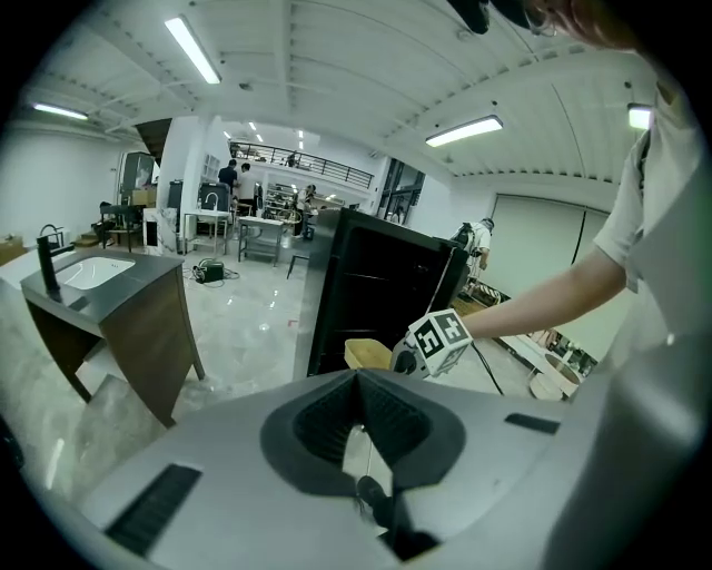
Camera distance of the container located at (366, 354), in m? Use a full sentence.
The picture puts the container located at (366, 354) at a depth of 0.46 m.

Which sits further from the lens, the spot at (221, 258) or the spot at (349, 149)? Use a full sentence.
Out of the spot at (349, 149) and the spot at (221, 258), the one further from the camera is the spot at (349, 149).

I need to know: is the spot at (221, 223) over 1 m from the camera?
Yes.

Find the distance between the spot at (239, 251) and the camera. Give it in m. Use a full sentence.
The camera is separated from the spot at (239, 251) by 2.60 m.

